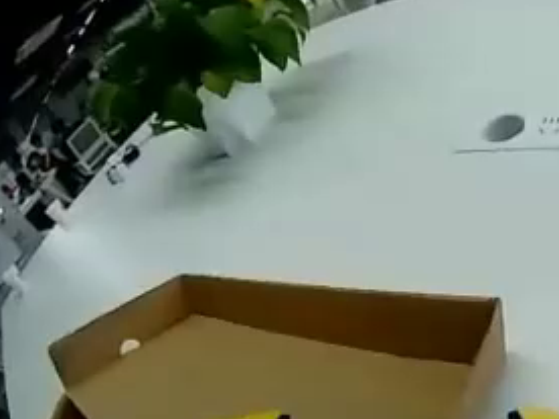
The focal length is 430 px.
* **the spot at pixel x=134, y=189 camera depth:** 99.9cm.
* **the spot at pixel x=53, y=158 or the spot at pixel x=551, y=63 nearer camera:** The spot at pixel x=551, y=63.
* **measured depth of the spot at pixel x=527, y=197:** 26.6cm.
